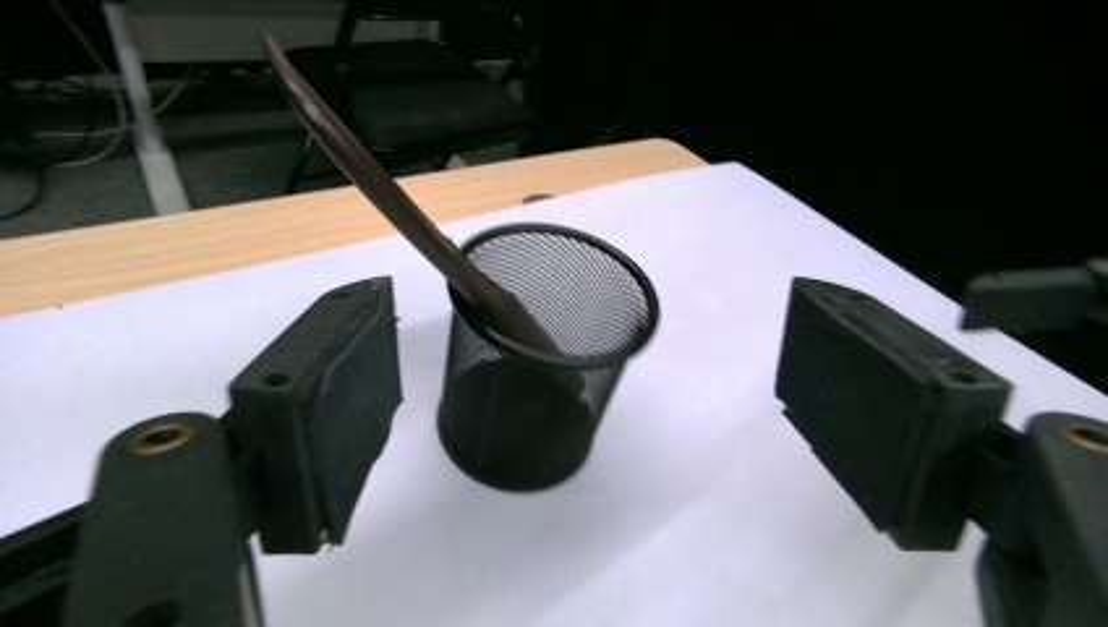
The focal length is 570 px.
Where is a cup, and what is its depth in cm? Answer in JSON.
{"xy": [523, 395], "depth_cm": 22.9}
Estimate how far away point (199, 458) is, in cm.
6.3
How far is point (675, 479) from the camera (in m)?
0.30
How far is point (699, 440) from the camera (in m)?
0.32
